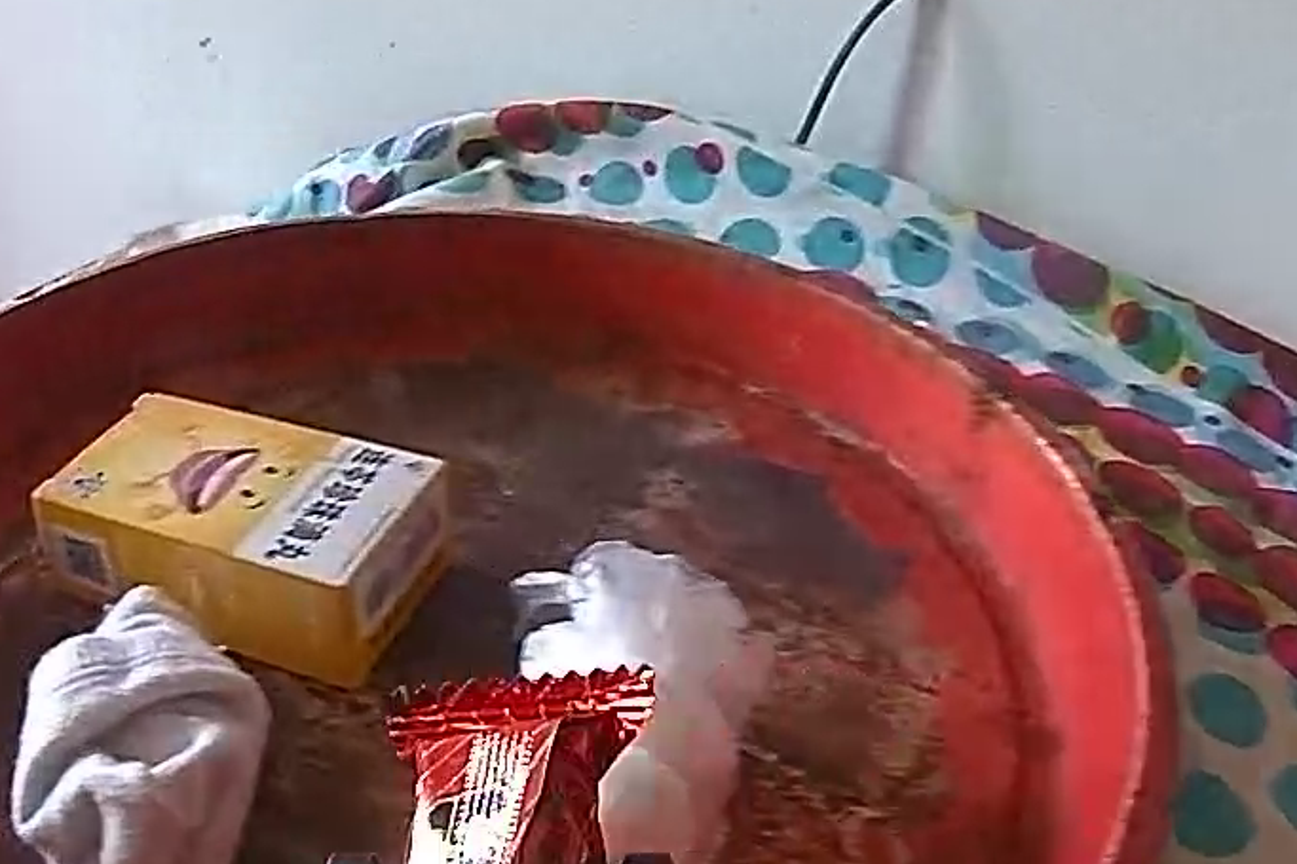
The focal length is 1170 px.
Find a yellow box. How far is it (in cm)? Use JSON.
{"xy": [249, 521], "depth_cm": 25.1}
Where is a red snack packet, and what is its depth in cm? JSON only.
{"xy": [506, 825], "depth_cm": 11.3}
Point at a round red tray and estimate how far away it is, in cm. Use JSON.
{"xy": [1113, 616], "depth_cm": 22.6}
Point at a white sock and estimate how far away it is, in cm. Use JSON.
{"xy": [135, 777], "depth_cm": 18.7}
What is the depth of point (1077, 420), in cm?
35.4
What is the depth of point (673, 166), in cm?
46.3
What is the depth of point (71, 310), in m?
0.334
